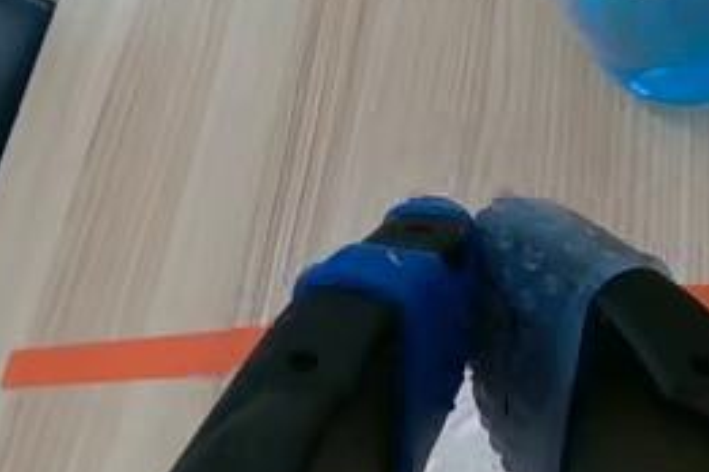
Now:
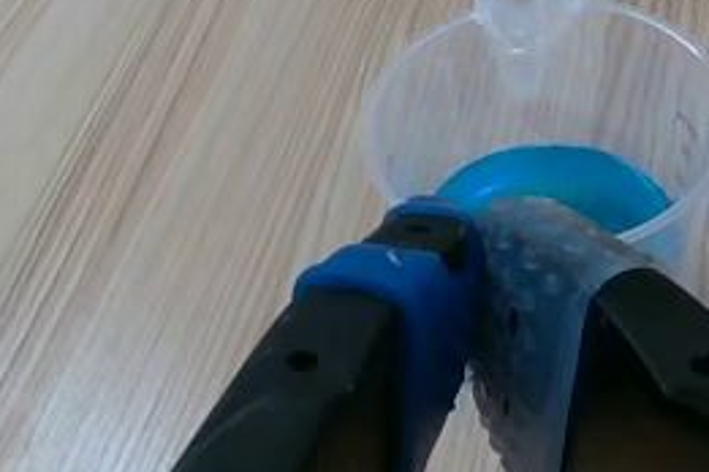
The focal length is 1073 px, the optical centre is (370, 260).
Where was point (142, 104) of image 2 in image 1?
out of view
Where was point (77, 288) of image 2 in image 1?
[331, 142]
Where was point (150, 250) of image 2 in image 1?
[378, 95]
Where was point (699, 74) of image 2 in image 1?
out of view
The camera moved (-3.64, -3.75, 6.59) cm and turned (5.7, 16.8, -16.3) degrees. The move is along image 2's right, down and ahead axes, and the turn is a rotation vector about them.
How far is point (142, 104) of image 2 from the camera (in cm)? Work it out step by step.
Match in image 1: out of view, so can't triangulate
Estimated depth ≈ 42.8 cm
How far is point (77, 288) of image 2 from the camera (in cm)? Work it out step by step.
Match in image 1: (331, 142)
Lens distortion: small
Without the rotation = (331, 142) rotated by (-5.7, -16.8, 16.3) degrees = (30, 193)
Disparity in y = 193 − 288 = -95 px
Pixels from centre = 193 − 260 = -67 px
Depth = (focal length × move down − pixels from centre × move ahead) / disparity = (1073 × (-3.75) − (-67) × 6.59) / (-95) = (-4023.75 − (-441.53)) / (-95) = -3582.22 / (-95) = 37.7 cm
